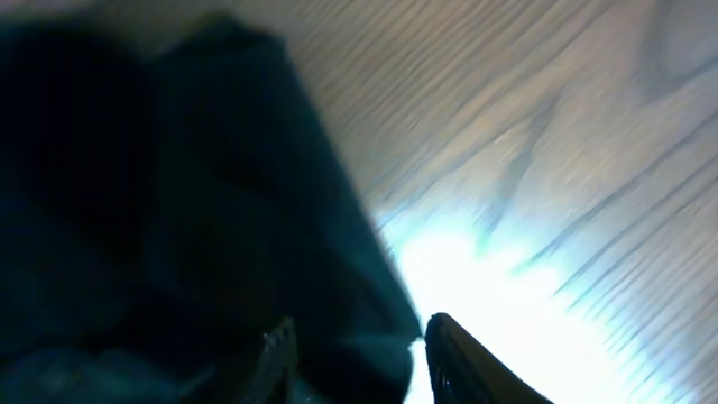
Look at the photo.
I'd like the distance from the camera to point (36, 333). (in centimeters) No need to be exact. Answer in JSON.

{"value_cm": 18}

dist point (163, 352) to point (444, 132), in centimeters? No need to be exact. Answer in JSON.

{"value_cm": 18}

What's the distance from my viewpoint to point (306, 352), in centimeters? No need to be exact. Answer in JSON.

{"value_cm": 19}

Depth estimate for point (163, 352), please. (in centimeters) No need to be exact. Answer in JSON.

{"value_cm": 19}

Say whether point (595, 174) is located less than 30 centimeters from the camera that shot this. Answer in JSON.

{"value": true}

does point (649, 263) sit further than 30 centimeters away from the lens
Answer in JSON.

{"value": false}

